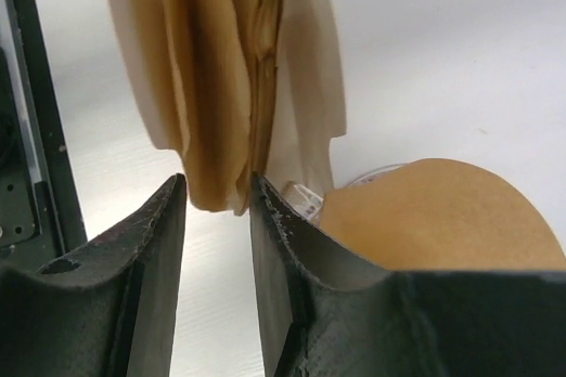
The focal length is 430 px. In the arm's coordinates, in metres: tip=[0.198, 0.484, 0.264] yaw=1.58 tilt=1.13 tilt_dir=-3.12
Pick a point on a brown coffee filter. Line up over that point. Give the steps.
Brown coffee filter: pixel (432, 215)
Where the gripper would land: (220, 198)
Error right in the image ≈ 0.083 m
Error up in the image ≈ -0.009 m
Image right, in the arm's axes = (cos(yaw), sin(yaw)) = (cos(1.58), sin(1.58)) = (-0.009, 1.000)
Image up, in the arm's axes = (-sin(yaw), cos(yaw)) = (-1.000, -0.009)
Move = error right · image right + error up · image up = 0.083 · (-0.009, 1.000) + (-0.009) · (-1.000, -0.009) = (0.008, 0.083) m
Goal = tip + move = (0.198, 0.484) + (0.008, 0.083) = (0.206, 0.567) m
Length of the move = √(0.008² + 0.083²) = 0.083 m
Already lined up (within 0.02 m)? 0.083 ≥ 0.02, so no
